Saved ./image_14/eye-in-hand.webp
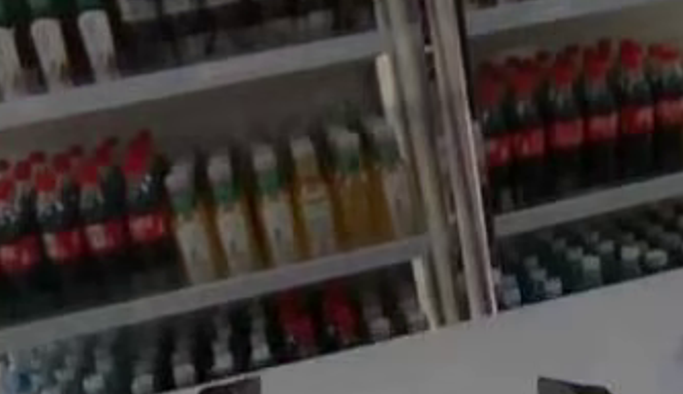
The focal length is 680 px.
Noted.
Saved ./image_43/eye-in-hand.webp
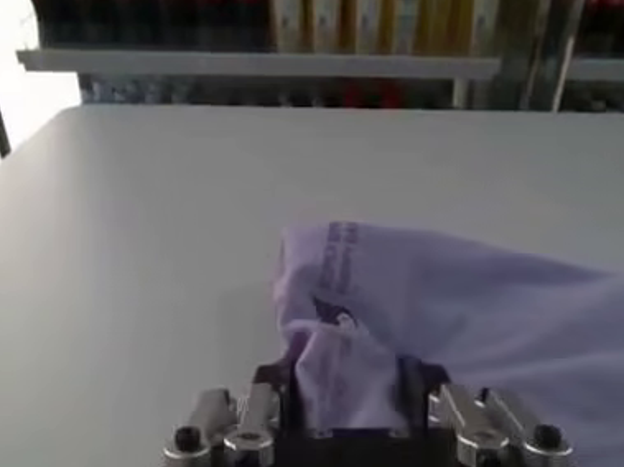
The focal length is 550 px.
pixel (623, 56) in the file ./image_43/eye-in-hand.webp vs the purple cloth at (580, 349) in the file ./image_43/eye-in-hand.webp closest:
the purple cloth at (580, 349) in the file ./image_43/eye-in-hand.webp
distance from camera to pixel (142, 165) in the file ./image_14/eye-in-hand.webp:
116.2 centimetres
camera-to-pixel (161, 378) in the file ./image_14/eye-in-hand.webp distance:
122.6 centimetres
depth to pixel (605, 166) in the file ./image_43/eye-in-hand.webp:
44.2 centimetres
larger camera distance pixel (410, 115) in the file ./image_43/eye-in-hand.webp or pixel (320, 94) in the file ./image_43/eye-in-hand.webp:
pixel (320, 94) in the file ./image_43/eye-in-hand.webp
